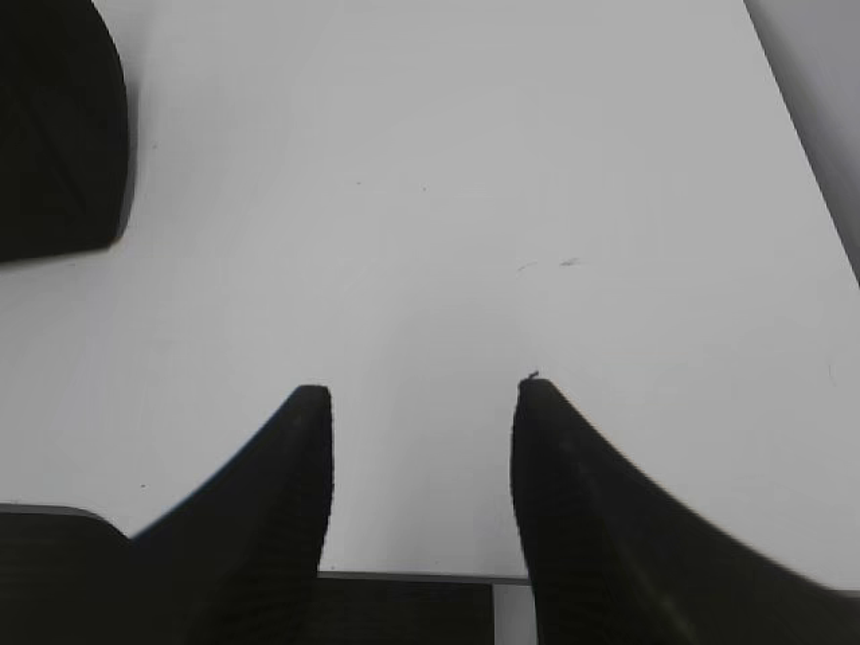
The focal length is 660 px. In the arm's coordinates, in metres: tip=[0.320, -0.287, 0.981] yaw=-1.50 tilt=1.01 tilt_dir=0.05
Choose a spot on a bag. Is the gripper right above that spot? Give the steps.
Bag: pixel (55, 135)
Going straight down, the gripper lands at: (403, 613)
Error right in the picture ~ -0.186 m
Error up in the picture ~ 0.222 m
Picture right, in the arm's axes = (cos(yaw), sin(yaw)) = (cos(-1.50), sin(-1.50)) = (0.071, -0.997)
Picture up, in the arm's axes = (-sin(yaw), cos(yaw)) = (0.997, 0.071)
Move = error right * picture right + error up * picture up = -0.186 * (0.071, -0.997) + 0.222 * (0.997, 0.071) = (0.208, 0.201) m
Goal = tip + move = (0.320, -0.287) + (0.208, 0.201) = (0.528, -0.086) m
Distance to move = sqrt(0.208**2 + 0.201**2) = 0.289 m
Lined up (within 0.02 m)? 0.289 >= 0.02, so no
